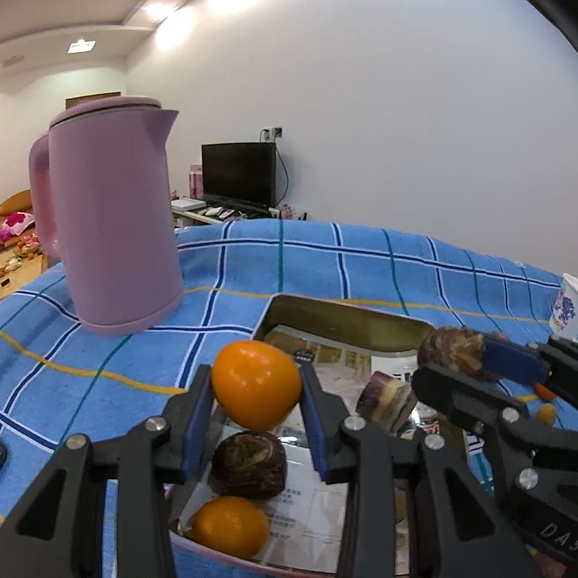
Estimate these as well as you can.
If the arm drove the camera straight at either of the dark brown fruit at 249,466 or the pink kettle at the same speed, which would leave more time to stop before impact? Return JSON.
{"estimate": "the pink kettle"}
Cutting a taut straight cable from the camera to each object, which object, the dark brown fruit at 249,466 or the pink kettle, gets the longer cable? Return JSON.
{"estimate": "the pink kettle"}
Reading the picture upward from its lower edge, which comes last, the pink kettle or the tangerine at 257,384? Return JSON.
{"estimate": "the pink kettle"}
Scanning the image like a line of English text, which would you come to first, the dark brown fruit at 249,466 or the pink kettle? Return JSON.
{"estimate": "the pink kettle"}
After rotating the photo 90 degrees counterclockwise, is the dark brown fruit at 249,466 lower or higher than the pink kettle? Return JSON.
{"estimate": "higher"}
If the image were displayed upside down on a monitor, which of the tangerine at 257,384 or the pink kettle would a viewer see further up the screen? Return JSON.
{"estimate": "the tangerine"}
